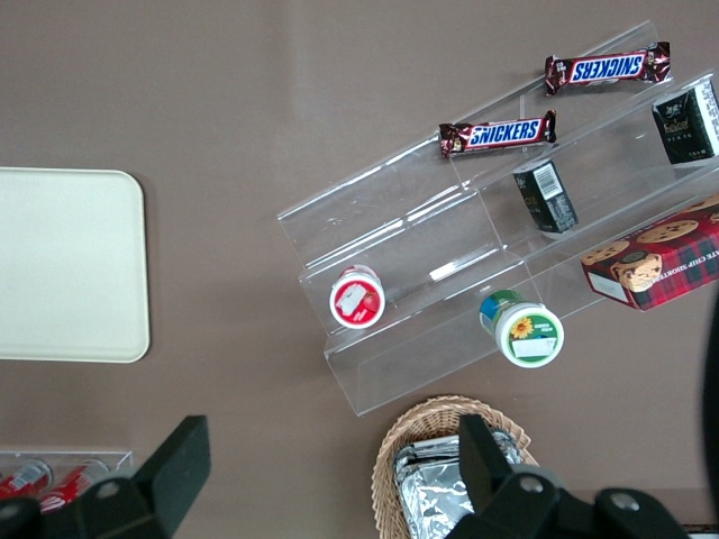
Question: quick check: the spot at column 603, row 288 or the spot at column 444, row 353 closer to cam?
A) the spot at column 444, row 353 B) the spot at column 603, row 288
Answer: B) the spot at column 603, row 288

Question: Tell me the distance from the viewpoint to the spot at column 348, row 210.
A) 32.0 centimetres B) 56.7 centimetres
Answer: B) 56.7 centimetres

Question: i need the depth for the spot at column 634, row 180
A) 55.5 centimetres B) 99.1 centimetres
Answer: A) 55.5 centimetres

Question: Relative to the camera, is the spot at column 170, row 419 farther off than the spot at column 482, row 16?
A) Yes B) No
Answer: A) Yes

